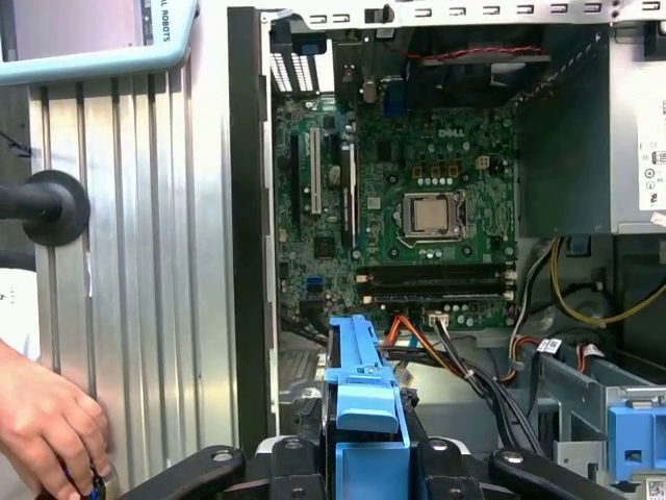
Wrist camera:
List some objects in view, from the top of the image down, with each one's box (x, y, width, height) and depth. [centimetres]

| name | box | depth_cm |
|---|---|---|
| blue plastic drive bracket | [0, 0, 198, 86] | 39.9 |
| green motherboard | [274, 97, 242, 232] | 42.1 |
| silver computer processor | [401, 192, 65, 52] | 41.6 |
| blue plastic drive bracket | [325, 316, 85, 184] | 13.0 |
| blue plastic drive bracket | [608, 406, 58, 75] | 27.0 |

